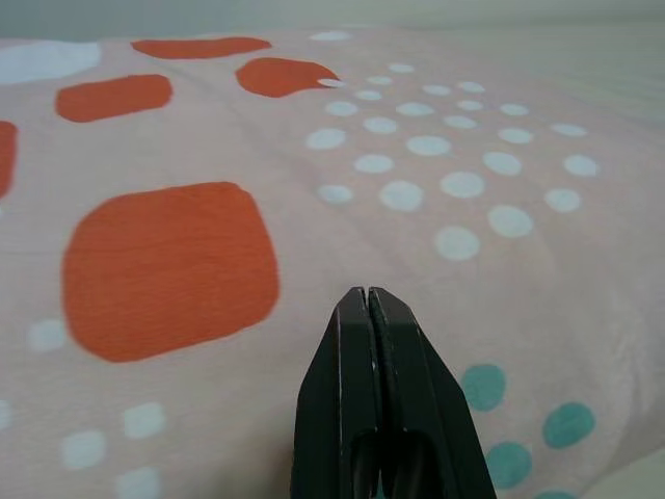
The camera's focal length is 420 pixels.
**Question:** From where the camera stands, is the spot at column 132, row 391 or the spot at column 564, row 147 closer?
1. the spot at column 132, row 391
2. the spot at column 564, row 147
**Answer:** 1. the spot at column 132, row 391

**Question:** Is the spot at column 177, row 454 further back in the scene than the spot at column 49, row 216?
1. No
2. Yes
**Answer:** 1. No

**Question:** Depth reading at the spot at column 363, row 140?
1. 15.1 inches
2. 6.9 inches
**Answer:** 2. 6.9 inches

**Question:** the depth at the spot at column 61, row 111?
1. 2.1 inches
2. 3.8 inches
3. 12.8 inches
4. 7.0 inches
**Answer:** 4. 7.0 inches

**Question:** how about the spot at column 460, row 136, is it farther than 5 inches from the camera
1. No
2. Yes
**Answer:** 2. Yes

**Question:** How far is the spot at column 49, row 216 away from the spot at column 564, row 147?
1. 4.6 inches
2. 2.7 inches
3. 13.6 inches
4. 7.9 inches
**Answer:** 4. 7.9 inches

